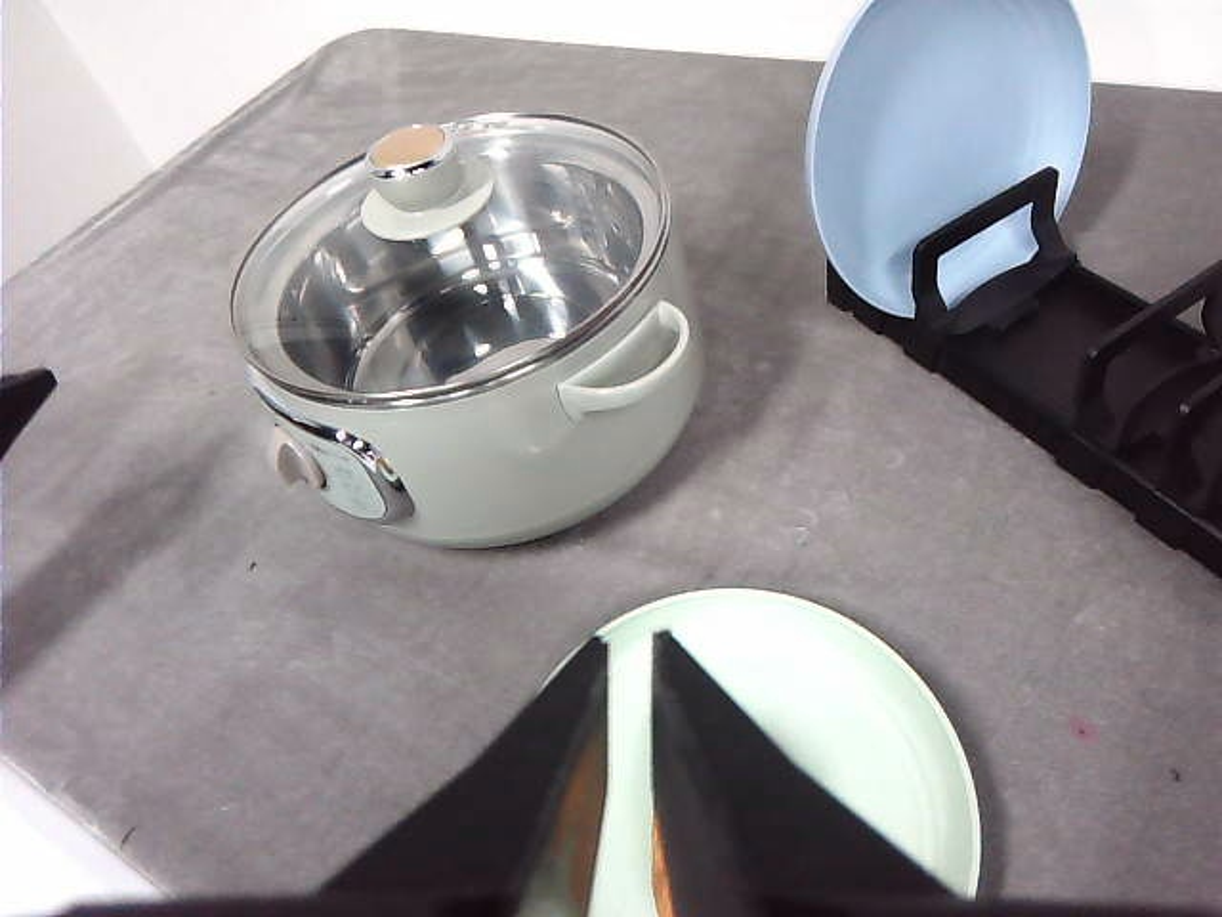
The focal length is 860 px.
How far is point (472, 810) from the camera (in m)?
0.079
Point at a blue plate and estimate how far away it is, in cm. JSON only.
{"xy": [944, 134], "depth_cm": 50.7}
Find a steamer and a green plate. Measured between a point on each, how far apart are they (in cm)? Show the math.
Steamer: pixel (514, 442), depth ≈ 41.0 cm
Green plate: pixel (862, 746), depth ≈ 38.5 cm
Difference in the image plane ≈ 20.8 cm
Depth difference = 41.0 - 38.5 = 2.5 cm
Total distance = √(difference in the image plane² + depth difference²) = √(20.8² + 2.5²) = 20.9 cm
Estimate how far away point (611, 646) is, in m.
0.421
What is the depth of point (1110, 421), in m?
0.440
